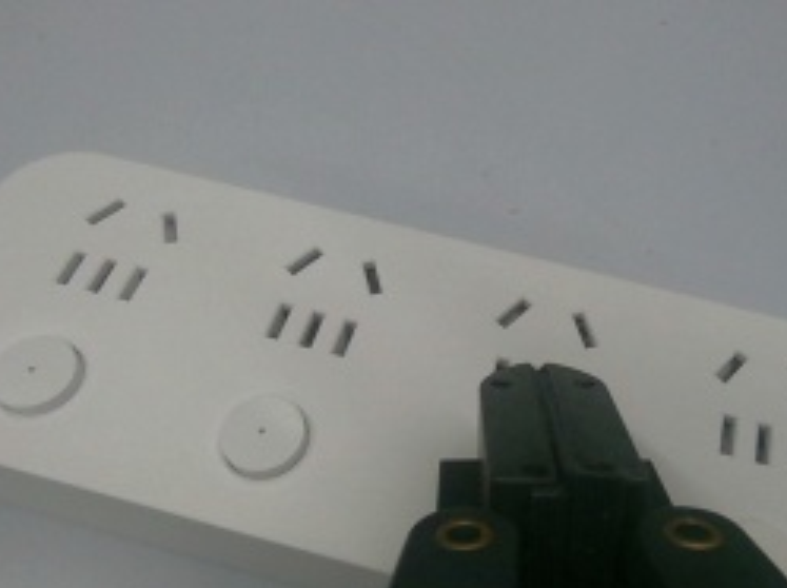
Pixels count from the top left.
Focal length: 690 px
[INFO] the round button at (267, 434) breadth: 14 mm
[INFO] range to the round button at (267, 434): 114 mm
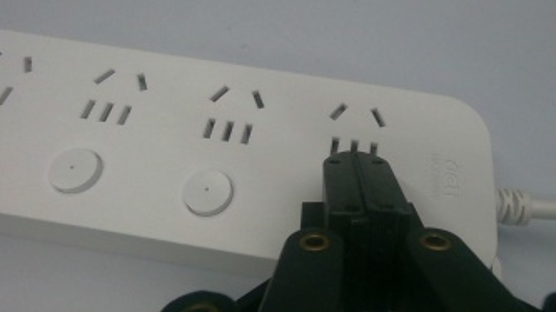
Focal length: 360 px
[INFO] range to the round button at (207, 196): 107 mm
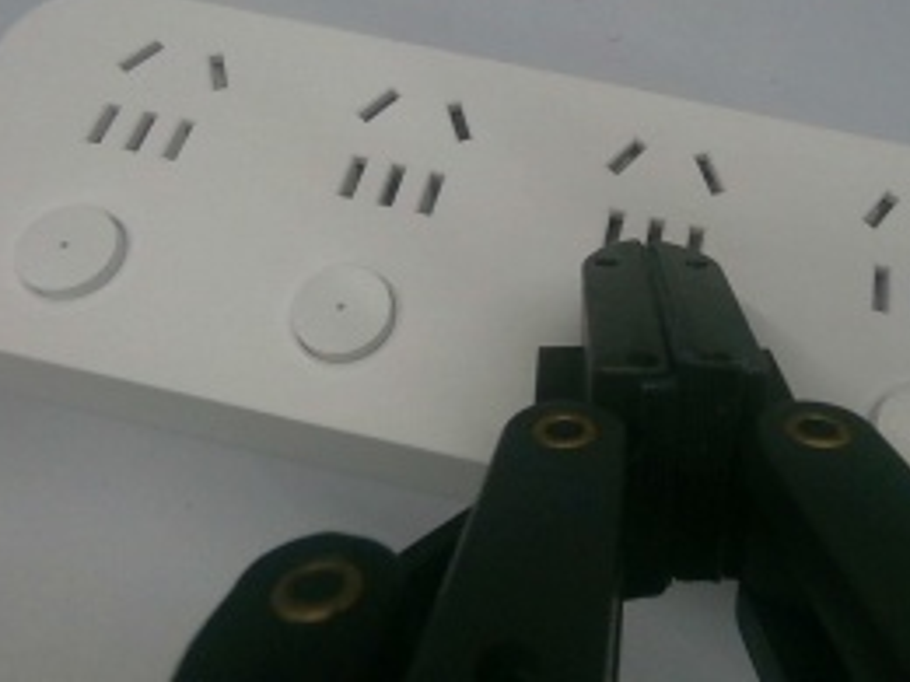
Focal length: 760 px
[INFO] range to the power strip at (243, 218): 115 mm
